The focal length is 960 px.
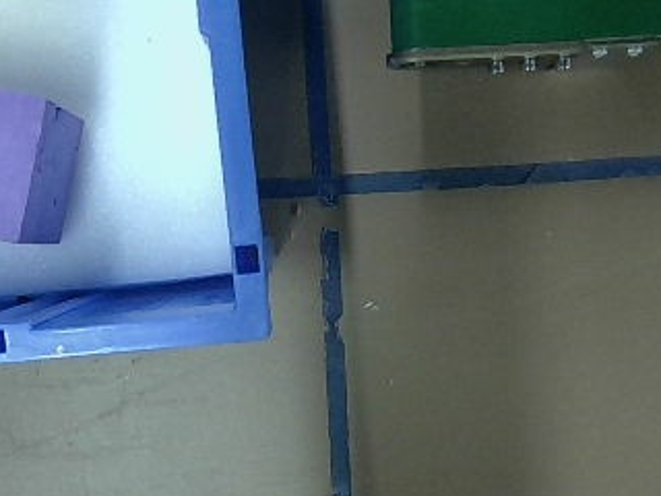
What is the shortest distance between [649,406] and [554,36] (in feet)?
0.658

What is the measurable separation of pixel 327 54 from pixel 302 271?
0.347ft

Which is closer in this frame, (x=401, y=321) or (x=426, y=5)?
(x=426, y=5)

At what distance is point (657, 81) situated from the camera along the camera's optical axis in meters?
0.476

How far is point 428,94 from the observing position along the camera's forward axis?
47.3 cm

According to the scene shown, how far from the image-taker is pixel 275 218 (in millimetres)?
453

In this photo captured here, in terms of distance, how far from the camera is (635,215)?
0.481 metres

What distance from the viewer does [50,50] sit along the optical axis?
44.6cm

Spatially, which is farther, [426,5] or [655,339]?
[655,339]

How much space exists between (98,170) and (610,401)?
0.908 ft

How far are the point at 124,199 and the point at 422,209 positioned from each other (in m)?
0.145

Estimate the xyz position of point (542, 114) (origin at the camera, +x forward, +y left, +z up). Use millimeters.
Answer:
(474, -103, 64)

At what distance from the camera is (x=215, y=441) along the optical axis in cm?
48.1

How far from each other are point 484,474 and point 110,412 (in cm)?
19.3

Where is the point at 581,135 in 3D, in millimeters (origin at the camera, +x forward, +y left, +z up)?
(475, -122, 55)

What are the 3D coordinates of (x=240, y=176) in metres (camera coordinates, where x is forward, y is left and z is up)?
(0.345, 0.032, 0.025)

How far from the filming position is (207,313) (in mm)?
348

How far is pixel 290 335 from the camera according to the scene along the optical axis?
476 millimetres

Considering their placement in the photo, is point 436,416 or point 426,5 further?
point 436,416

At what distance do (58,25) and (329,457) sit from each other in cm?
24.5

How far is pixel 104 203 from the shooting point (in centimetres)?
44.5
